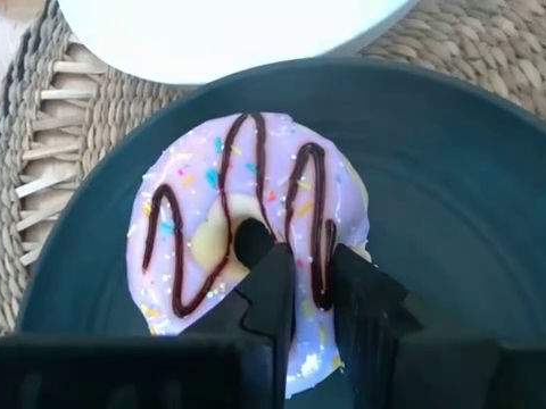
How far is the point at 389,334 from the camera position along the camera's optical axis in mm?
65

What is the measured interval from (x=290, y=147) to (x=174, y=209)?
40mm

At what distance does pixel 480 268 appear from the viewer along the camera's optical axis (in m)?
0.114

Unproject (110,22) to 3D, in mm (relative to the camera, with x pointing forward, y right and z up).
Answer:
(161, -70, 79)

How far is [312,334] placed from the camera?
0.096 metres

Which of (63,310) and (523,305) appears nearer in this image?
(523,305)

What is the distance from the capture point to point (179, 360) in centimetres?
3.4

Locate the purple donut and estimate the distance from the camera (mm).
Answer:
(245, 232), 111 mm

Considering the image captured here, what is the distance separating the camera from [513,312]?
108 millimetres

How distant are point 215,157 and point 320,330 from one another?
5.9 centimetres

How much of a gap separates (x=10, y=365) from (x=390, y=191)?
116mm

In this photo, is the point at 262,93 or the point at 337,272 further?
the point at 262,93

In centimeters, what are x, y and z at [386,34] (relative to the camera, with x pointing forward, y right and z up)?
(14.6, 4.5, 6.8)

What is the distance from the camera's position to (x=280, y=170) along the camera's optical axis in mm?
107

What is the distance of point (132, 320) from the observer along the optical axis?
141mm

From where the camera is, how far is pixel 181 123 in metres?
0.143

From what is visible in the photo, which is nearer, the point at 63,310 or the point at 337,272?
the point at 337,272
